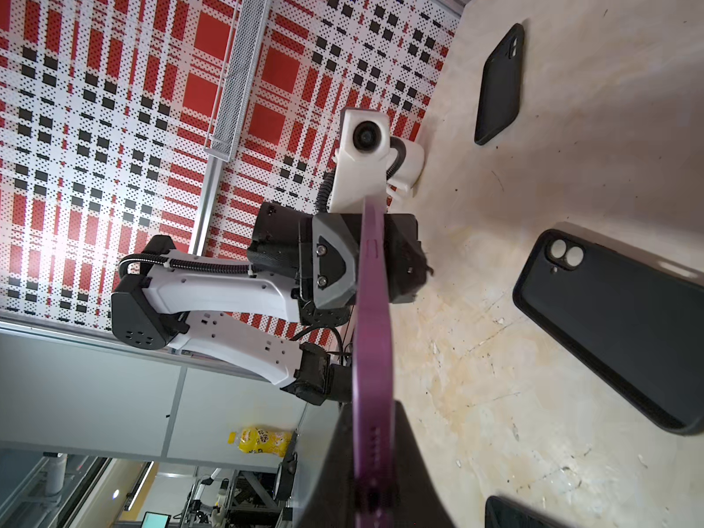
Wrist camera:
Taking the black phone case at (644, 329) as the reference, how far behind it is point (520, 126) in depth (centimetres)?
Around 16.9 cm.
Measure how far the black phone case at (644, 329) and point (271, 152) are from each other. I need it in centimetres.
Around 73.7 cm.
i need the depth for point (272, 253)
I need it in centimetres.
Around 30.4 cm.
I'd like to know the distance between point (126, 192) and point (623, 123). I need it in centimetres.
Around 89.7 cm.
Let me know the depth of point (126, 192). I need it in centimetres.
Around 72.4 cm.
